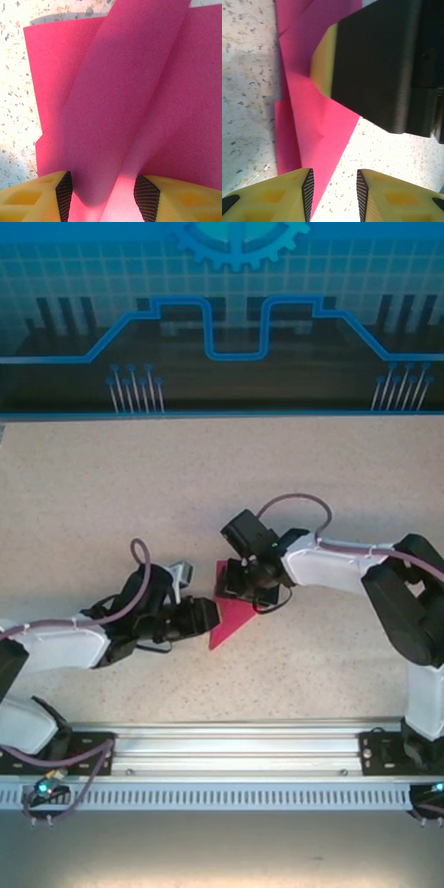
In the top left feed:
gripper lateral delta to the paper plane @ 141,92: 13 millimetres to the right.
